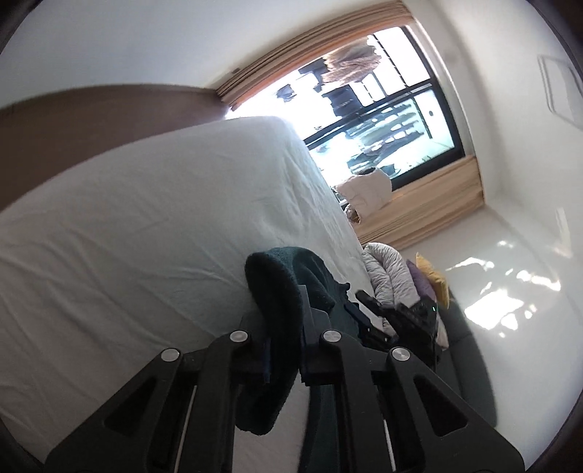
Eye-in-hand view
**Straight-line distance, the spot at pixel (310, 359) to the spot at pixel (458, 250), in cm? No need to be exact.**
386 cm.

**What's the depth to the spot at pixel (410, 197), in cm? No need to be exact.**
285 cm.

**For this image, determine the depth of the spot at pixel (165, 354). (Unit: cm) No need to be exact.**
6 cm.

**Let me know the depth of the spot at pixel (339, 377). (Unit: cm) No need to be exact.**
6 cm.

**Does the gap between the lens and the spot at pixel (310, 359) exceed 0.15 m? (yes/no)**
No.

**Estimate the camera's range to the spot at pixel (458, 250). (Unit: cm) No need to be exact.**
282 cm.

